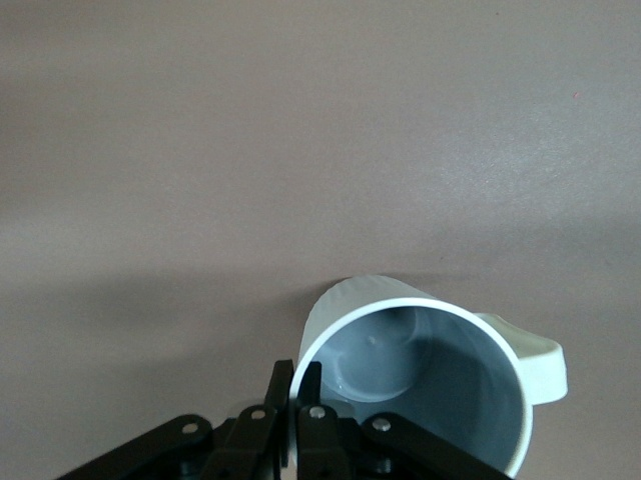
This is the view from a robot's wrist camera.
the spot at pixel (52, 241) to the cup at (421, 391) dist: 244 mm.
the spot at pixel (116, 412) to the spot at pixel (122, 45) dist: 234 mm.
the spot at pixel (563, 463) to the spot at pixel (367, 118) dist: 247 mm.
